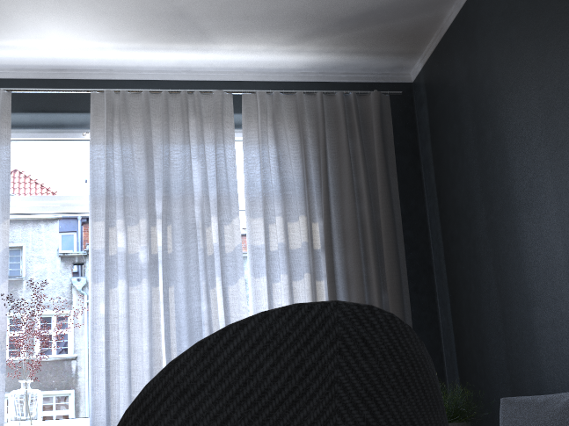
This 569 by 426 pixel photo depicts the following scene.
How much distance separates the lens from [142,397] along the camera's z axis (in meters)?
0.86

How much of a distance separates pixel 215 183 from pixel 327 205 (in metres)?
0.68

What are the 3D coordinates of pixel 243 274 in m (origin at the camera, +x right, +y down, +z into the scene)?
(-0.24, 0.35, 4.46)

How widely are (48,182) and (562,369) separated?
319 centimetres

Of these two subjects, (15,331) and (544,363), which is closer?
(544,363)

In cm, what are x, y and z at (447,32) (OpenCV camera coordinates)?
(94, -104, 457)

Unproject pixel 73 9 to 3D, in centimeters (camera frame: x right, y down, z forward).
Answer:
(-112, -108, 422)

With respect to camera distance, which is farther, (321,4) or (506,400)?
(321,4)

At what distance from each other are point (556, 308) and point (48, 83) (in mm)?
3235

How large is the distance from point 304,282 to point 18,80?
6.99 ft

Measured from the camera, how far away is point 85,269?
4.72 metres

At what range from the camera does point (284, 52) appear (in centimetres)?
481

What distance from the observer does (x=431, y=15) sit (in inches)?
178

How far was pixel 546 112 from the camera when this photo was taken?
3410 millimetres

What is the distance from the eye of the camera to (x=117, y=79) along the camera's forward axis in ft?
16.0

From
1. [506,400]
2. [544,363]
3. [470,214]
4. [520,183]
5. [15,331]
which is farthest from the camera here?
[15,331]

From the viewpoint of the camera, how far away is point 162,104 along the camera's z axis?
469 cm

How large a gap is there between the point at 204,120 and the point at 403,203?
1.34 metres

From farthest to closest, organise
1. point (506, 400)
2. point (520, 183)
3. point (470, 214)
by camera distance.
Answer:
point (470, 214), point (520, 183), point (506, 400)

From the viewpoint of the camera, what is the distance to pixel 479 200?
162 inches

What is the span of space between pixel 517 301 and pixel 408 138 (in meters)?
1.67

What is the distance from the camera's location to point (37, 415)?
4232mm

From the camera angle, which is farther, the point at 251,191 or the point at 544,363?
the point at 251,191
